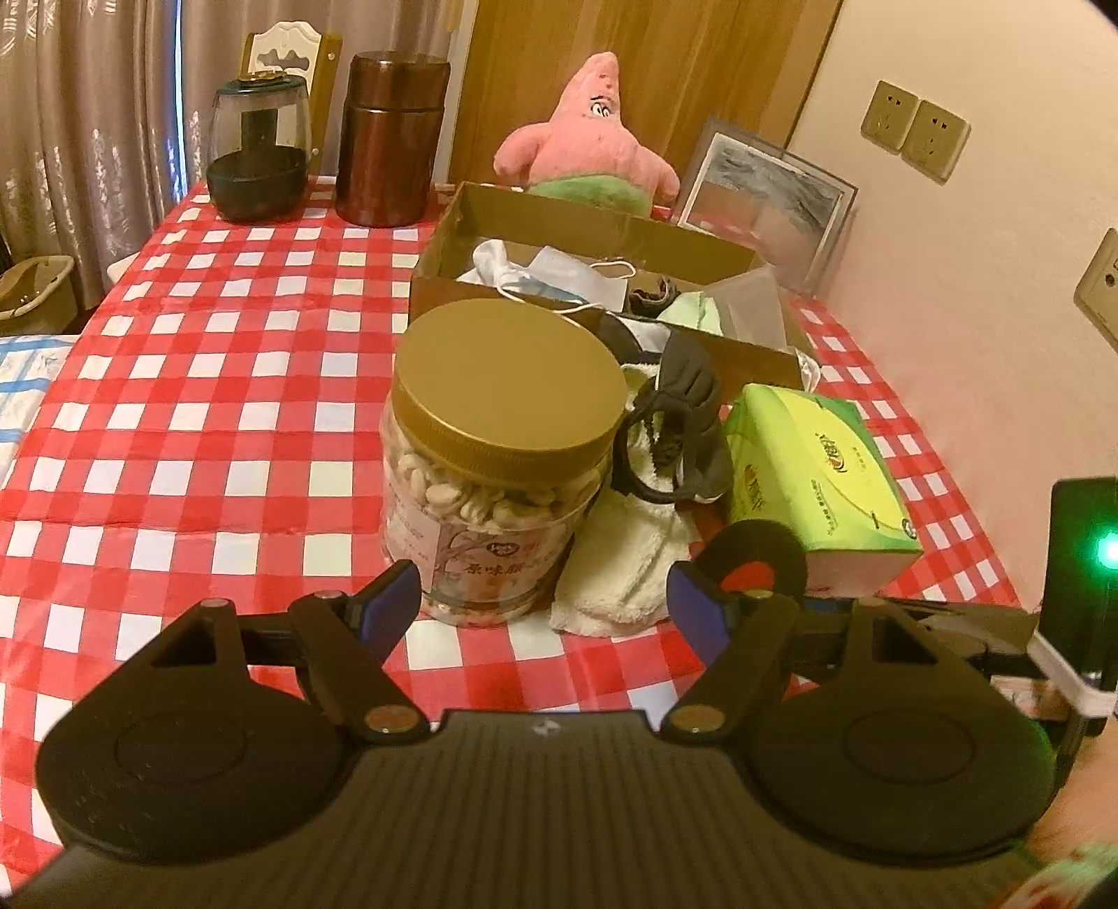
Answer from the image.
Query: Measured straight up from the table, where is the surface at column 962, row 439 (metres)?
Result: around 0.063 m
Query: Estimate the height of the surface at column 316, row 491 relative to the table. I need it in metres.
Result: around 0.000 m
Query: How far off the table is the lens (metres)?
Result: around 0.259 m
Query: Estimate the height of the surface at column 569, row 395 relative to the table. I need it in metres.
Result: around 0.134 m
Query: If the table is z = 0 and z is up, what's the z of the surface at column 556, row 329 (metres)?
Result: around 0.135 m
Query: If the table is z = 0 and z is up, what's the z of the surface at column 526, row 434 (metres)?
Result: around 0.134 m
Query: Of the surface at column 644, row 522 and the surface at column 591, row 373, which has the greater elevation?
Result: the surface at column 591, row 373
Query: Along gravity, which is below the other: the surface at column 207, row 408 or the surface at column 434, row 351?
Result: the surface at column 207, row 408
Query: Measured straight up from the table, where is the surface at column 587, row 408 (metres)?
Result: around 0.134 m
